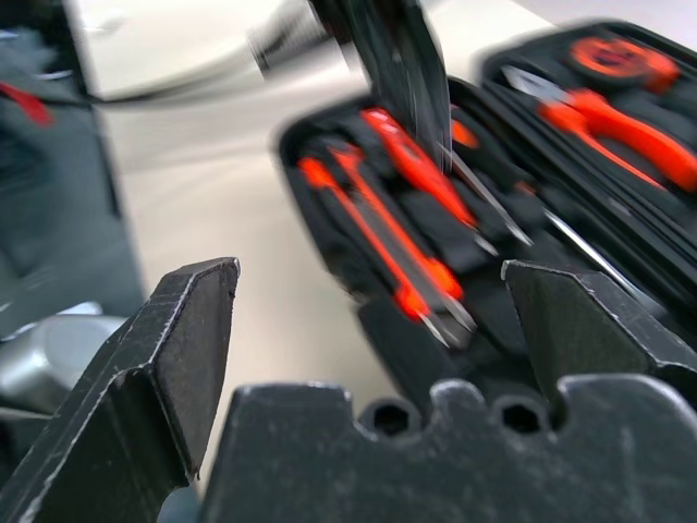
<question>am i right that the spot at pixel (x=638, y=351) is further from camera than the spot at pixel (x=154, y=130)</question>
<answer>Nope</answer>
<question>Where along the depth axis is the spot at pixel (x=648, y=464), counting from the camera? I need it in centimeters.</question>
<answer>4.4 cm</answer>
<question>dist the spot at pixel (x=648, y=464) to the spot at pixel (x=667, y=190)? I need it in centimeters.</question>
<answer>23.2 cm</answer>
